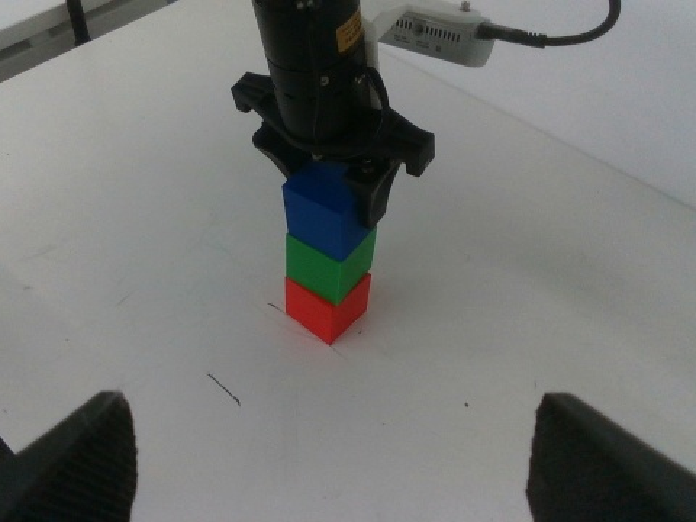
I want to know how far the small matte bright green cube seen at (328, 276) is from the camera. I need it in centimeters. It's about 48.6cm away.
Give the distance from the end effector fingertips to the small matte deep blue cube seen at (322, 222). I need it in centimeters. Around 32.7cm, I'd say.
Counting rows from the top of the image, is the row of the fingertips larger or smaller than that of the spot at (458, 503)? The row number is smaller for the fingertips.
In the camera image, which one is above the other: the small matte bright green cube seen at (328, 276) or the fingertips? The small matte bright green cube seen at (328, 276) appears above the fingertips in the camera image.
